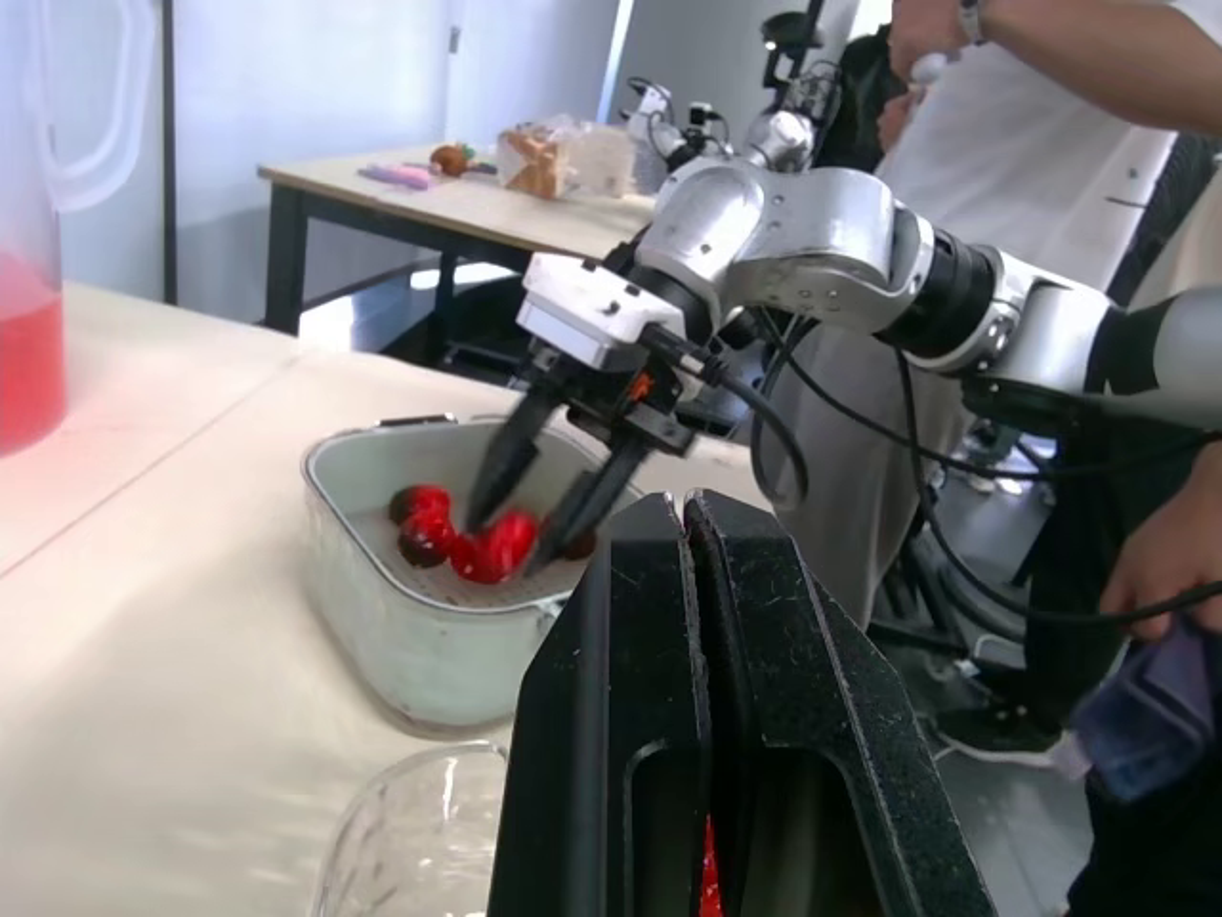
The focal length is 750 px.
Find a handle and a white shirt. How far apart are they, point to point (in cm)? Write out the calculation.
Handle: at (83, 182), depth: about 43.5 cm
White shirt: at (1062, 191), depth: about 78.2 cm
Difference in the image plane: about 79.4 cm
Depth difference = 78.2 - 43.5 = 34.7 cm
Straight-line distance = sqrt(difference in the image plane^2 + depth difference^2) = sqrt(79.4^2 + 34.7^2) = 86.7 cm
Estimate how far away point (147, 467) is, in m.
0.438
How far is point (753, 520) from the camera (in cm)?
7.9
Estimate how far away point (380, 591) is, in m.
0.286
